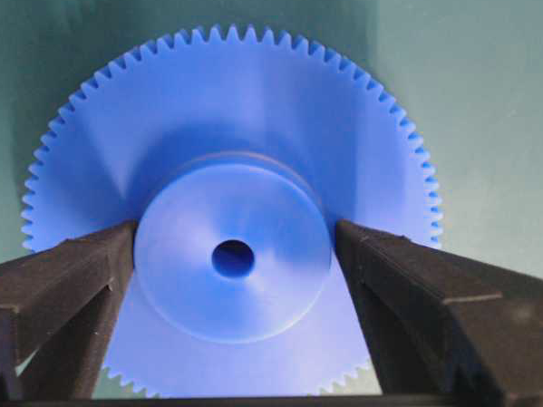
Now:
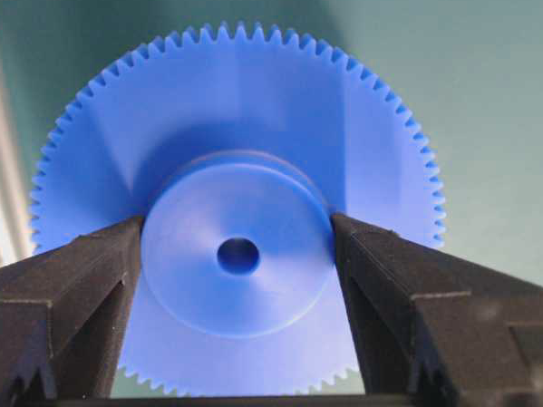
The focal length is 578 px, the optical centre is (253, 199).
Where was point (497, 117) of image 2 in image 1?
out of view
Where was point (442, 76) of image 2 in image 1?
[506, 95]
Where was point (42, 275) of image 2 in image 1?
on the gripper
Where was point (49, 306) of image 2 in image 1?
on the gripper
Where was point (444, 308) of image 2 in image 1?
on the gripper
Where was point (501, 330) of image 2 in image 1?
on the gripper
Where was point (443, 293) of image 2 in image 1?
on the gripper
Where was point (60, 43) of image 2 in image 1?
out of view
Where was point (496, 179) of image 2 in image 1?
out of view
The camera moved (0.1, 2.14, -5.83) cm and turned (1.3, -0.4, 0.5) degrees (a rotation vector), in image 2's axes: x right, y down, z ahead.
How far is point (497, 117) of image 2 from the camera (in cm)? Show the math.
Match in image 1: out of view, so can't triangulate
Estimated depth ≈ 23.9 cm
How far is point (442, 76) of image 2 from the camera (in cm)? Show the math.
Match in image 1: (506, 95)
Lens distortion: small
With the camera's turn undone = (506, 95) rotated by (-1.3, 0.4, -0.5) degrees = (509, 106)
Shift in x = 509 - 442 = 67 px
Pixels from centre = 509 - 253 = 256 px
Depth = (focal length · move right - pixels from centre · move ahead) / shift = (578 · 0.1 - 256 · (-5.83)) / 67 = (57.8 - (-1492.48)) / 67 = 1550.28 / 67 = 23.1 cm
